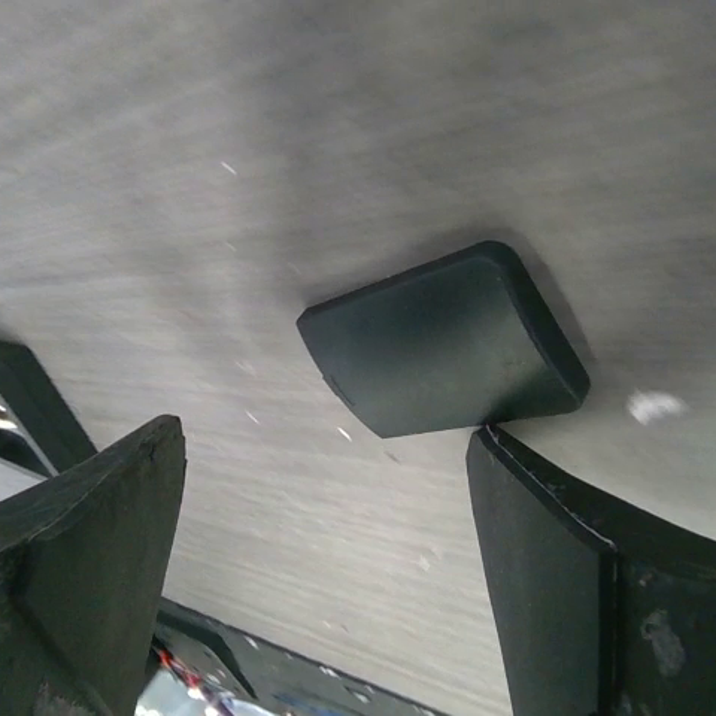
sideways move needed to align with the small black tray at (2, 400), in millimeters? Left: 131 millimeters.
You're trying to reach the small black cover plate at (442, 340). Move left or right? Right.
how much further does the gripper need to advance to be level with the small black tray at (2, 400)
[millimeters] Approximately 67 millimeters.
